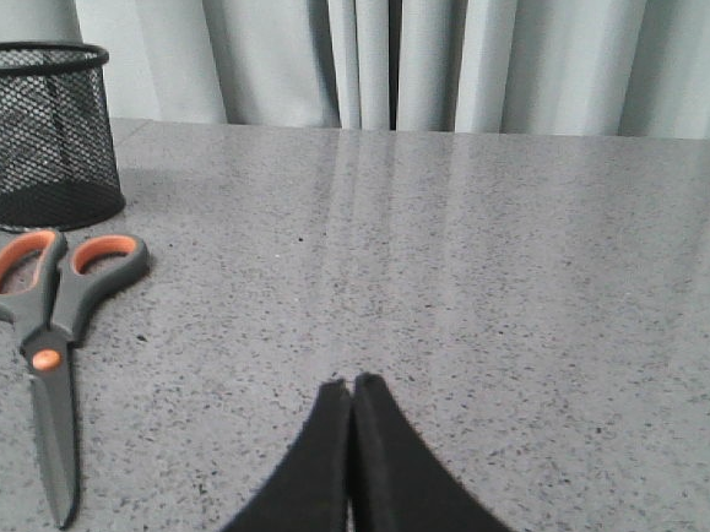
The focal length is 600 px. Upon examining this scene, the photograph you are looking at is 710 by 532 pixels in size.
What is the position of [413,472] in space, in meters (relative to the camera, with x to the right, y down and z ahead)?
(0.008, 0.027, 0.079)

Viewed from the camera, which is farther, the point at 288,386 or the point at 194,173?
the point at 194,173

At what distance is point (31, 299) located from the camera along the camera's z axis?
0.905 feet

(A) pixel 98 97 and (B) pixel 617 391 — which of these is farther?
(A) pixel 98 97

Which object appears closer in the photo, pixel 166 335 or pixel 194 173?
pixel 166 335

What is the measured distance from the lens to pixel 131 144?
52.6cm

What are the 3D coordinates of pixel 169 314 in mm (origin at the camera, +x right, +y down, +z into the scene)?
(-88, 23, 287)

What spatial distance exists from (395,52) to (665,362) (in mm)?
414

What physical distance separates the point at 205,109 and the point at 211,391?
429 millimetres

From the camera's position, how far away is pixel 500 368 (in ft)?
0.835

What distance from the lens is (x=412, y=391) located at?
0.787 feet

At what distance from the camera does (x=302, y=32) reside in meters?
0.574

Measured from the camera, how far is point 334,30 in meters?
0.559

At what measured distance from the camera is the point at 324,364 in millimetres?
254

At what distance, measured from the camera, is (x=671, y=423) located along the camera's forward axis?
22.7 centimetres

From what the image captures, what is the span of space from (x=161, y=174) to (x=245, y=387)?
0.275 meters

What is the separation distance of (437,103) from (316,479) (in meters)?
0.560

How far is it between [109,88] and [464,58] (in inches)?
13.66

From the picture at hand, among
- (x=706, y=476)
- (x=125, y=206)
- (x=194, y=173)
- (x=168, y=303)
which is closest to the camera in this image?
(x=706, y=476)

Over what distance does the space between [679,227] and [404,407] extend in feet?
0.850

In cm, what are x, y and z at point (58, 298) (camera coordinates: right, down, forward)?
(-13.7, 1.5, 28.0)

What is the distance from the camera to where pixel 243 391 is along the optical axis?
238mm

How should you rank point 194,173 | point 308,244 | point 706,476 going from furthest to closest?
1. point 194,173
2. point 308,244
3. point 706,476
